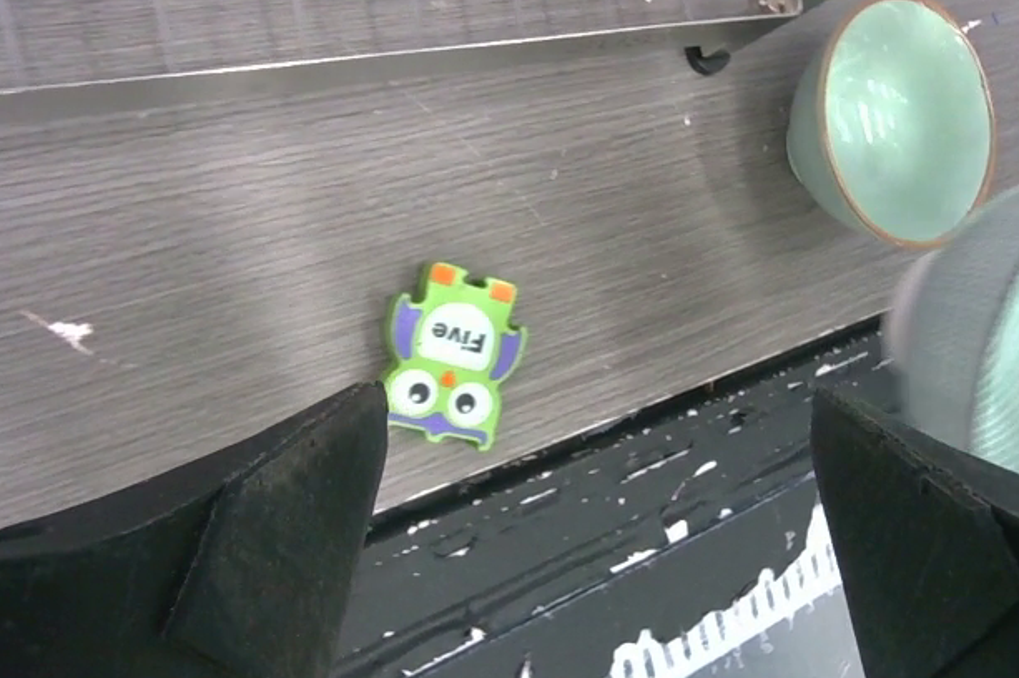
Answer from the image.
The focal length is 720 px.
Not the length, the width: how wide is the flat green owl toy, in inches? Reply in plain English. Answer: I'd estimate 2.0 inches.
